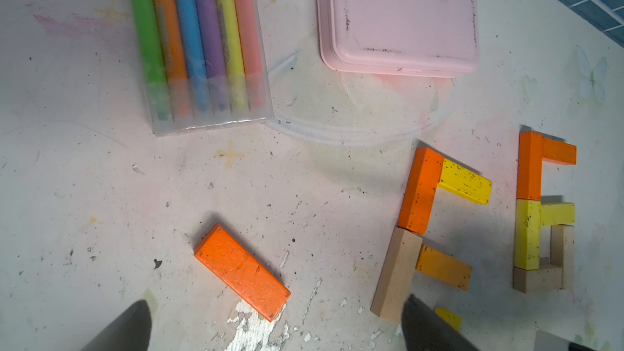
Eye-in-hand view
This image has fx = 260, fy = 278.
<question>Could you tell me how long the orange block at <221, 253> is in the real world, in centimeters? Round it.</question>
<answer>I'd say 9 centimeters.</answer>
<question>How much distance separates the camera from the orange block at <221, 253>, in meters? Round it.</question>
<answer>About 0.21 meters.</answer>
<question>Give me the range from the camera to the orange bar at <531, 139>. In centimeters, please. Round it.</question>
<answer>The camera is 36 centimeters from the orange bar at <531, 139>.</answer>
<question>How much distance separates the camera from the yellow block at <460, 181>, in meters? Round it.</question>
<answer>Close to 0.30 meters.</answer>
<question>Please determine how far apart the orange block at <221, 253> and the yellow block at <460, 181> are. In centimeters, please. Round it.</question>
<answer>approx 28 centimeters</answer>
